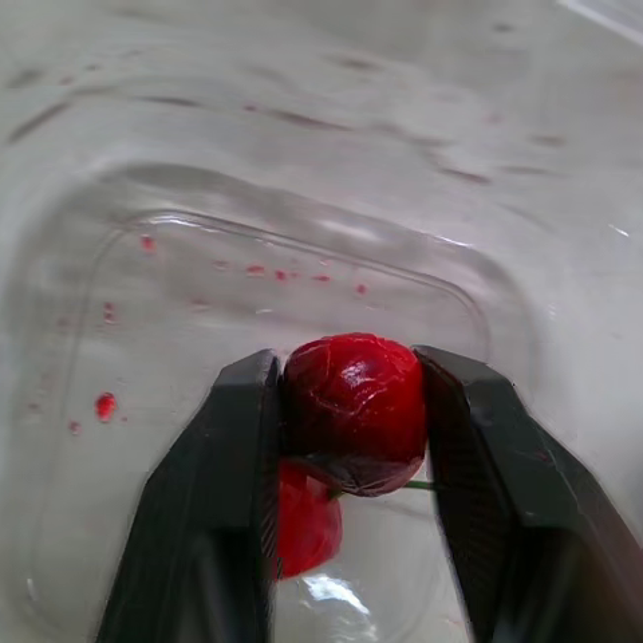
* **the red cherry at <354, 395> grasp width:** 2.3 centimetres
* **the red cherry at <354, 395> camera distance:** 8.4 centimetres
